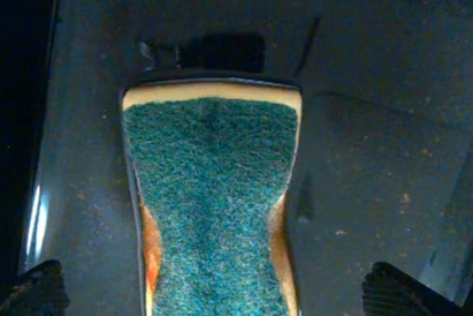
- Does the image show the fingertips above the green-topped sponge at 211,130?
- No
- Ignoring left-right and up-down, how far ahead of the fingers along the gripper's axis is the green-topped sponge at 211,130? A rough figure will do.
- 0.03 m
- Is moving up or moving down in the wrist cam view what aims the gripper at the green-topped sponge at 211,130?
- Up
